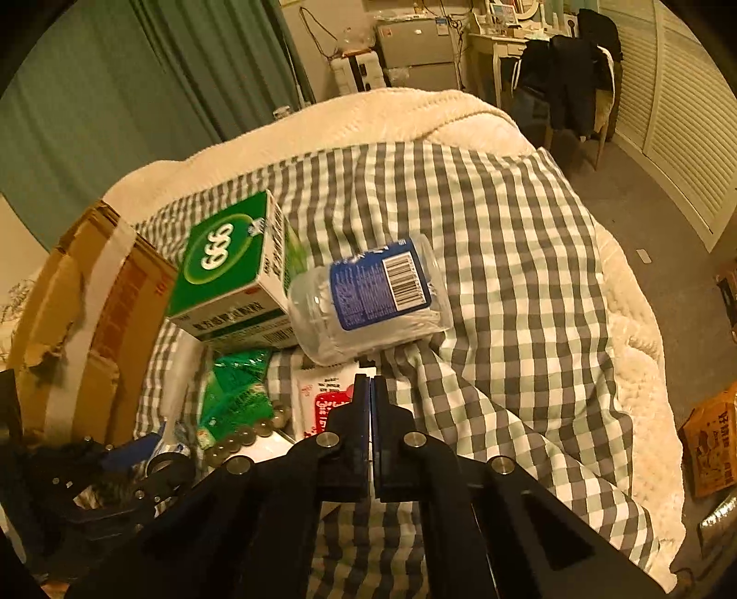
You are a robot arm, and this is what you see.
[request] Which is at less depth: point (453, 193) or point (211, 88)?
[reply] The closer one is point (453, 193).
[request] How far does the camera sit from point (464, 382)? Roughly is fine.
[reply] 16 cm or so.
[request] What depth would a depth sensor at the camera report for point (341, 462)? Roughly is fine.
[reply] It's 7 cm away.
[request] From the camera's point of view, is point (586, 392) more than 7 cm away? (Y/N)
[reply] Y
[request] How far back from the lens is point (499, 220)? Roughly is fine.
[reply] Looks like 19 cm.
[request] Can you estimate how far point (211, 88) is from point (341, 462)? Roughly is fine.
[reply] Best guess: 244 cm.
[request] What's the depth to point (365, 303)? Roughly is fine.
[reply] Close to 15 cm.
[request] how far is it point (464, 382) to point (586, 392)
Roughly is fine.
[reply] Somewhere around 8 cm.
